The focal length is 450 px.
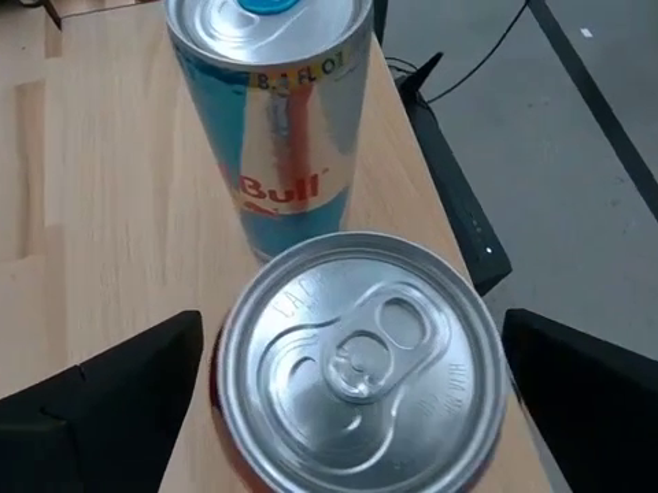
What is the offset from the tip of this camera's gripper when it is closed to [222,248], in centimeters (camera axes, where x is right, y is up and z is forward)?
(-6.2, 1.8, 11.7)

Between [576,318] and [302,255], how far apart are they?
54.49 inches

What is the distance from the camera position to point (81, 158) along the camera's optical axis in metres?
0.247

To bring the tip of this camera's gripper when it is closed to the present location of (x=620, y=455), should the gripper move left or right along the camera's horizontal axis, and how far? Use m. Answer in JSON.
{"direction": "right", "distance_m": 0.040}

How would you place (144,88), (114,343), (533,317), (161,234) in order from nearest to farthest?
(533,317), (114,343), (161,234), (144,88)

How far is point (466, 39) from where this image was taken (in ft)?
5.539

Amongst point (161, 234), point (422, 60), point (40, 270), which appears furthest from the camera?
point (422, 60)

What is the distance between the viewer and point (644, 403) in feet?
0.223

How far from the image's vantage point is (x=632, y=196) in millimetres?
1435

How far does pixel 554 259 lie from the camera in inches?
52.83

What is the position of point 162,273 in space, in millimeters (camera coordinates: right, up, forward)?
(-83, -13, 220)

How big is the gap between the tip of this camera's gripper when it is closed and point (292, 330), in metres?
0.025

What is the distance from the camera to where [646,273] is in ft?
4.367

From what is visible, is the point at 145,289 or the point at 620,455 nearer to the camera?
the point at 620,455

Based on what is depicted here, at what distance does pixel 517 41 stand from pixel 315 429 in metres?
1.930

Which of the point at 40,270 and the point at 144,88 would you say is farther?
the point at 40,270

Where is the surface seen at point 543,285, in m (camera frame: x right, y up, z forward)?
(0.623, -0.114, 1.306)

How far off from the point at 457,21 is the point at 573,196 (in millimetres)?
816

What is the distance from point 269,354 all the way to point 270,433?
0.015 meters

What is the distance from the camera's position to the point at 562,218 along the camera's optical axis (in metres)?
1.398

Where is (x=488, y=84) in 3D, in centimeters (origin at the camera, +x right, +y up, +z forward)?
(57.0, 58.0, 160.5)

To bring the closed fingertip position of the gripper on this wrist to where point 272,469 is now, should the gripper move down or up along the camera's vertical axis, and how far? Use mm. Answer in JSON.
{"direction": "down", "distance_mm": 20}

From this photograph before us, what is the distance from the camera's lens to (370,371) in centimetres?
8.5

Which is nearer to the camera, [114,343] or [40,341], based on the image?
[114,343]

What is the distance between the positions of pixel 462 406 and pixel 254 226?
0.116 metres

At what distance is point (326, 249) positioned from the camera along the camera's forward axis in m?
0.096

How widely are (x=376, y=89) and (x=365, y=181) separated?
6.5cm
